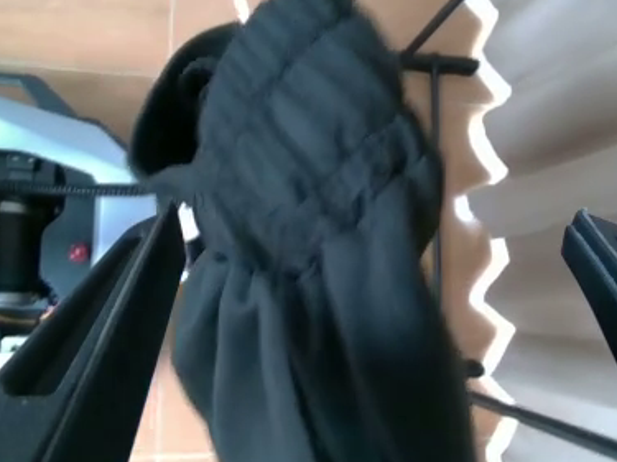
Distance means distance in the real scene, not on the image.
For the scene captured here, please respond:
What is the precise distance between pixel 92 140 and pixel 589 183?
2.949 feet

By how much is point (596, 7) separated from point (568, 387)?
2.393 feet

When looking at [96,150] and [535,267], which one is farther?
[535,267]

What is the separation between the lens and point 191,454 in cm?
113.9

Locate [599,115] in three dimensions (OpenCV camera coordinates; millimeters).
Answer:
(543, -215, 953)

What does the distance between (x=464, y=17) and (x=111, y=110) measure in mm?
916

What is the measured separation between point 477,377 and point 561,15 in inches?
33.18

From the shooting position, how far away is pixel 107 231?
0.91 metres

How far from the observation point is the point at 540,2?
44.06 inches

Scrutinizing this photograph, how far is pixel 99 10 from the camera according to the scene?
1.16 m

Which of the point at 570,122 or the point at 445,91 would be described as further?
the point at 445,91

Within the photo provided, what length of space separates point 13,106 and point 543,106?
1.02 m

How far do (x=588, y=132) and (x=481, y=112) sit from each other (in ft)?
1.32

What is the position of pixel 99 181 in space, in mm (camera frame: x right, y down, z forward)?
(-348, -82, 903)

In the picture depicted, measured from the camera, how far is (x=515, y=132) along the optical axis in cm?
122.3

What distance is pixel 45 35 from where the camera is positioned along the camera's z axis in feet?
3.71

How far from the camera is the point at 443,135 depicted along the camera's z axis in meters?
1.33

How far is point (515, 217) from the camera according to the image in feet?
3.96

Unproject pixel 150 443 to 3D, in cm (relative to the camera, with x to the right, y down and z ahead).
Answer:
(-33.8, 45.7, 113.0)

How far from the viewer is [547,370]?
1091 millimetres

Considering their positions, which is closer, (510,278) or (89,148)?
(89,148)
